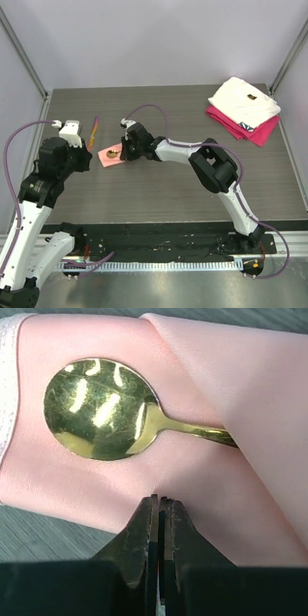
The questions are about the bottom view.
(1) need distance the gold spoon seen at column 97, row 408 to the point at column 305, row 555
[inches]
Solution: Approximately 3.7 in
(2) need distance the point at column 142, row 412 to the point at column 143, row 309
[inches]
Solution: Approximately 1.7 in
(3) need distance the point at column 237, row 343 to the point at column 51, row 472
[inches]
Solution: Approximately 3.7 in
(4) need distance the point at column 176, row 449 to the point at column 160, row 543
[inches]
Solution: Approximately 2.1 in
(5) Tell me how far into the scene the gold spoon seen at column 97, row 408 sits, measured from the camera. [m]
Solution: Approximately 0.149 m
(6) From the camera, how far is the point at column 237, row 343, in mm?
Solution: Approximately 124 mm
